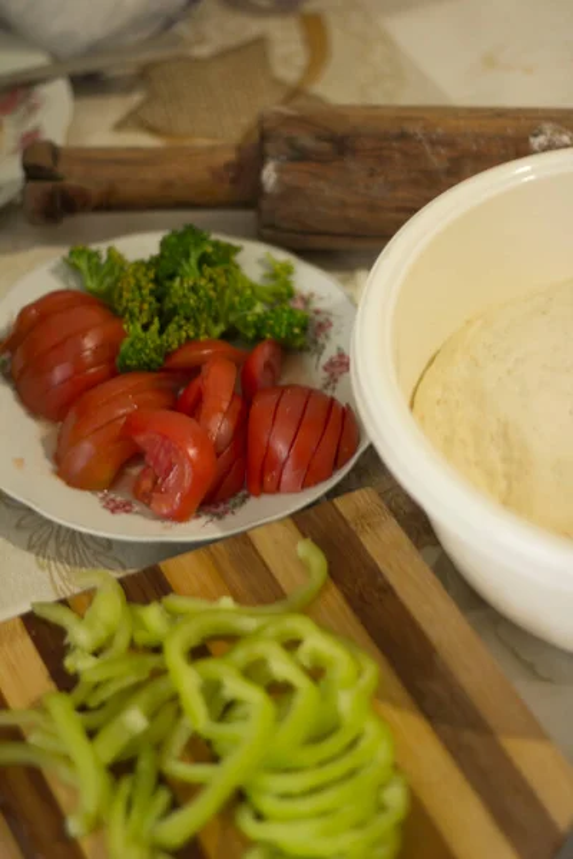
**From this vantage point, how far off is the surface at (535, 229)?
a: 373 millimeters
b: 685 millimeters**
b: 685 millimeters

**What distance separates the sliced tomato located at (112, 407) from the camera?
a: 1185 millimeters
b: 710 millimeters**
b: 710 millimeters

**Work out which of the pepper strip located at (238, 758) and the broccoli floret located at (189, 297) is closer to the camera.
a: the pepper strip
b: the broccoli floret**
a: the pepper strip

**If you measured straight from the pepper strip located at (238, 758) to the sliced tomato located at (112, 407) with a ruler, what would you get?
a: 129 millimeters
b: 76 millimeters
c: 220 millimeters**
c: 220 millimeters

